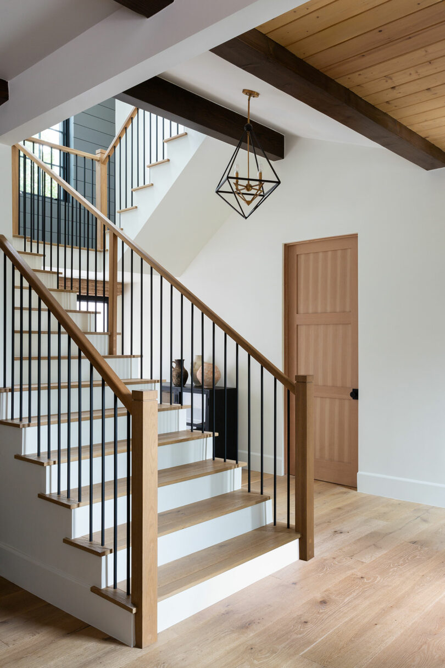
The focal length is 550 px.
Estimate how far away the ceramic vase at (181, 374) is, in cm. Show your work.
Edges: (180, 359), (180, 387)
Physical span ~ 28.4 cm
Span in the image = 387 - 359 = 28 px
Depth = focal length * physical span / span in the image = 550 * 28.4 / 28 = 557.9 cm
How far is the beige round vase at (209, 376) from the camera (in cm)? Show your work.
Edges: (208, 362), (208, 387)
Physical span ~ 25.1 cm
Span in the image = 387 - 362 = 25 px
Depth = focal length * physical span / span in the image = 550 * 25.1 / 25 = 552.2 cm
